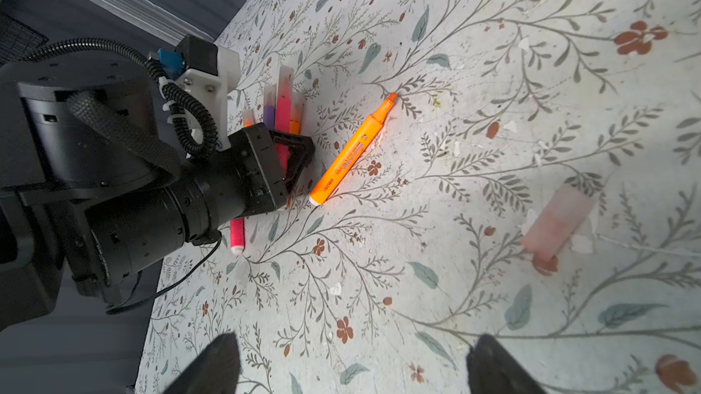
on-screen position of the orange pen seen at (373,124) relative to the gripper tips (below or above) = Above.
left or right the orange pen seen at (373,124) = Right.
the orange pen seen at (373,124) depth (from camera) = 27 centimetres.
